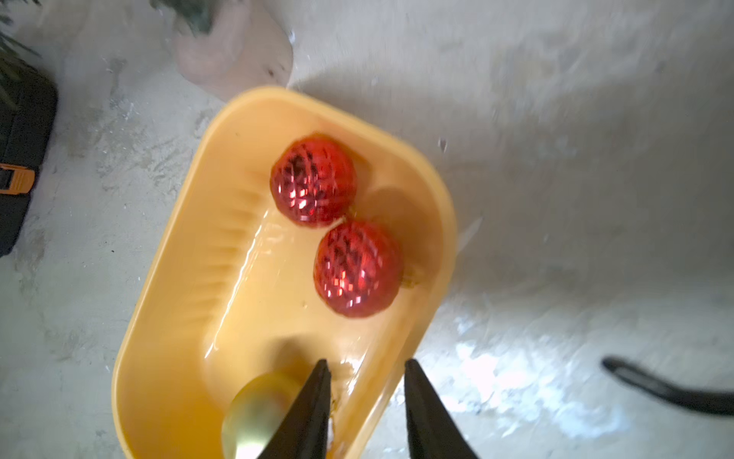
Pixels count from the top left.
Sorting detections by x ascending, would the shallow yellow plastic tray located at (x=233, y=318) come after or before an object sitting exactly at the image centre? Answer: Before.
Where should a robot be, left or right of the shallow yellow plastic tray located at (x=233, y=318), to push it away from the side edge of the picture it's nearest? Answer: Left.
